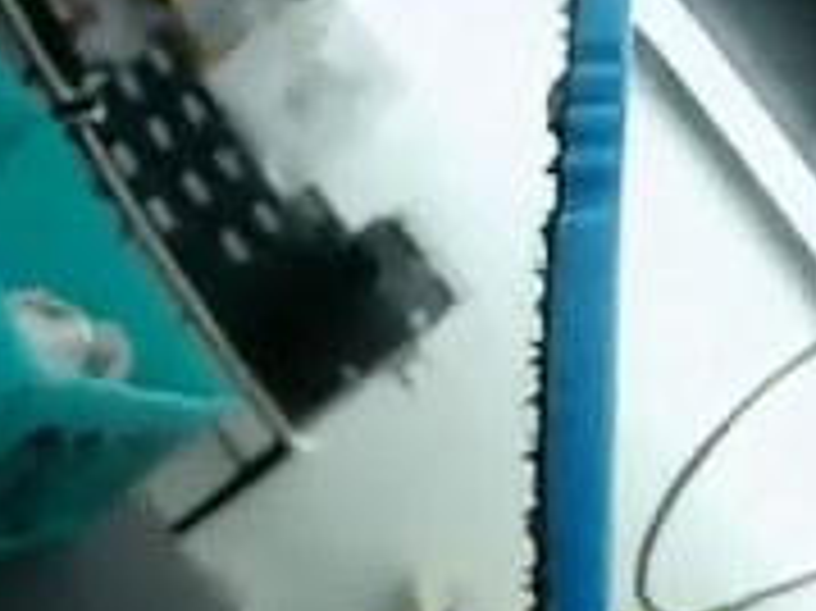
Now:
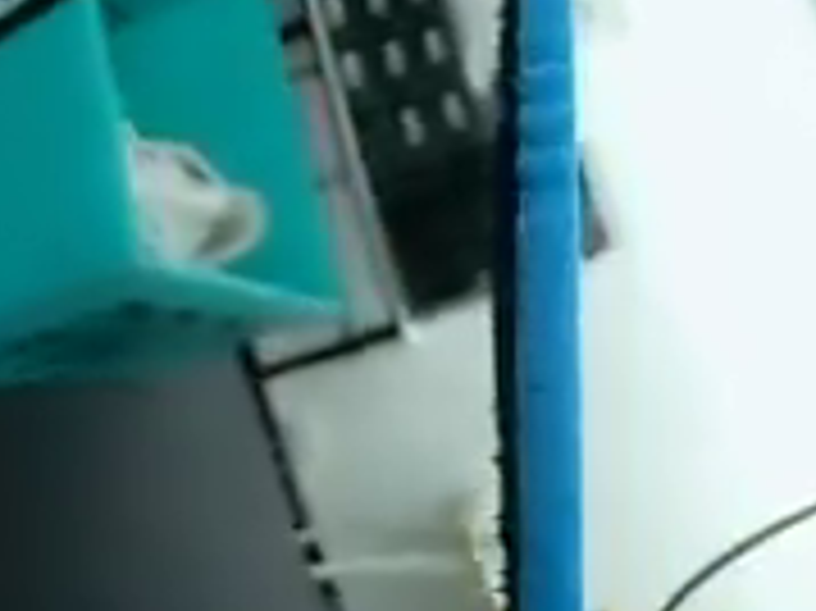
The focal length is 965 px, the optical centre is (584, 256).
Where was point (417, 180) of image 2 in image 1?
[264, 292]
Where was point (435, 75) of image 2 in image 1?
[239, 191]
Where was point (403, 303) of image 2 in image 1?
[283, 420]
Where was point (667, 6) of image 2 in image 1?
[434, 50]
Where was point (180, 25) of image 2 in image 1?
out of view
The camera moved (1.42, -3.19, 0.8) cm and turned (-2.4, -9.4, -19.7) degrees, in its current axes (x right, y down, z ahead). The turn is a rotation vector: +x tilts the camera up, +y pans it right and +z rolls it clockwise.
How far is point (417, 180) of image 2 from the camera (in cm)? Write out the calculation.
In image 1: (264, 292)
Lens distortion: too large to triangulate
Depth by eye ≈ 286.4 cm
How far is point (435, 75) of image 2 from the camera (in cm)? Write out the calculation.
In image 1: (239, 191)
Lens distortion: too large to triangulate
Depth by eye ≈ 289.7 cm
